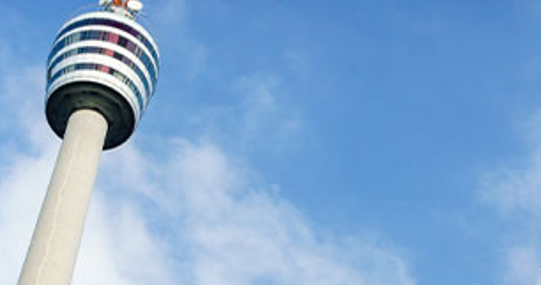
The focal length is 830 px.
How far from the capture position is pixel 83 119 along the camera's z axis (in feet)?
208

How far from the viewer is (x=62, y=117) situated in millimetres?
66444

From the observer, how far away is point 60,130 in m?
66.9

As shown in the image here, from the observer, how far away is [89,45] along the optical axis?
65.4 metres

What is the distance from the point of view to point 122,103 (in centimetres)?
6515

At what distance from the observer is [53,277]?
53.8 m

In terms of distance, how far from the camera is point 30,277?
53501 millimetres

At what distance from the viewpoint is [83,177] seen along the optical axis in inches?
2333
